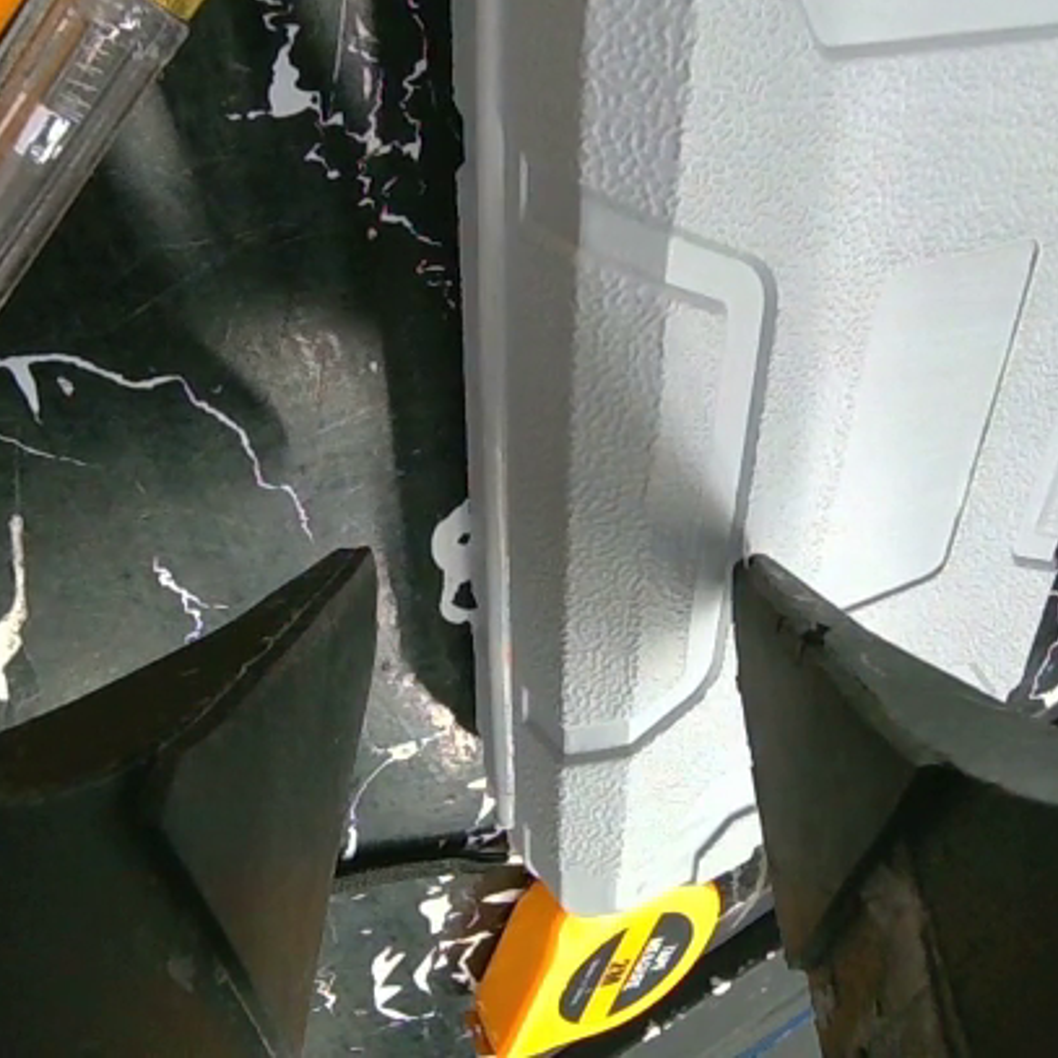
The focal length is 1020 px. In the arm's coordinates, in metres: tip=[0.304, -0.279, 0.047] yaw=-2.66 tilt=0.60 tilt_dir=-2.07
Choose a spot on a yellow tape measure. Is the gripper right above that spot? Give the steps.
Yellow tape measure: at (567, 978)
Spot straight below the gripper: (549, 575)
Error right in the image ≈ 0.017 m
Error up in the image ≈ -0.147 m
Image right, in the arm's axes = (cos(yaw), sin(yaw)) = (cos(-2.66), sin(-2.66)) = (-0.886, -0.463)
Image up, in the arm's axes = (-sin(yaw), cos(yaw)) = (0.463, -0.886)
Move = error right * image right + error up * image up = 0.017 * (-0.886, -0.463) + (-0.147) * (0.463, -0.886) = (-0.083, 0.122) m
New position = tip + move = (0.304, -0.279) + (-0.083, 0.122) = (0.221, -0.157) m
Distance to move = sqrt((-0.083)^2 + 0.122^2) = 0.148 m
Lined up (within 0.02 m)? 0.148 >= 0.02, so no
